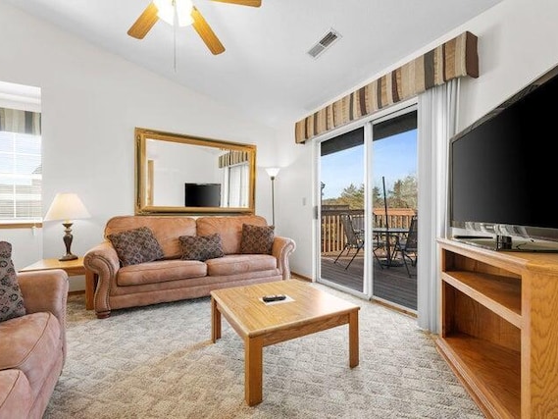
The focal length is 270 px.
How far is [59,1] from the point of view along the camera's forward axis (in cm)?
269

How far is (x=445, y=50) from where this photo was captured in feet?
6.87

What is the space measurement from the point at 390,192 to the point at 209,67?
8.59ft

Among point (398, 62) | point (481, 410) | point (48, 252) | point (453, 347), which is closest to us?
point (481, 410)

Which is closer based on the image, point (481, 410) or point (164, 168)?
point (481, 410)

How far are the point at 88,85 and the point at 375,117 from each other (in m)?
3.40

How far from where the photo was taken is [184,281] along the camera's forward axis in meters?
2.73

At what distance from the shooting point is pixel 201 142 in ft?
12.8

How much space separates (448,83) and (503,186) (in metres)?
1.16

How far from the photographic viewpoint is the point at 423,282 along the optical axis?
2287 millimetres

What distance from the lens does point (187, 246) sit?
308cm

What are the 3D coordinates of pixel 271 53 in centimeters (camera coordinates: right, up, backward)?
(-8, 162, -282)

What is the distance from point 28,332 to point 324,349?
5.46ft

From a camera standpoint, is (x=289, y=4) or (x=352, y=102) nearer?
(x=289, y=4)

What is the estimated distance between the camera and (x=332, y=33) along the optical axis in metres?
2.40

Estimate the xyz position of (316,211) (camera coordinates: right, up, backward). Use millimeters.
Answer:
(522, -27, -3824)

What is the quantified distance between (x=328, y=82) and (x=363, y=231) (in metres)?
1.84

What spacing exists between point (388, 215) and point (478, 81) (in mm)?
1652

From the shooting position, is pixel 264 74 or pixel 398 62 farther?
pixel 264 74

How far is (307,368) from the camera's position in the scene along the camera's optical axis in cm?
169

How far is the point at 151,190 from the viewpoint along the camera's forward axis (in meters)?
3.56

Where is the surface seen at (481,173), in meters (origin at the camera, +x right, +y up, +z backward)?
(1.18, 0.21, -1.60)

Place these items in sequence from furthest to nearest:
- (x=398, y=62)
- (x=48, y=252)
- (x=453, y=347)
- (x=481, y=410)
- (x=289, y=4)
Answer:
1. (x=48, y=252)
2. (x=398, y=62)
3. (x=289, y=4)
4. (x=453, y=347)
5. (x=481, y=410)
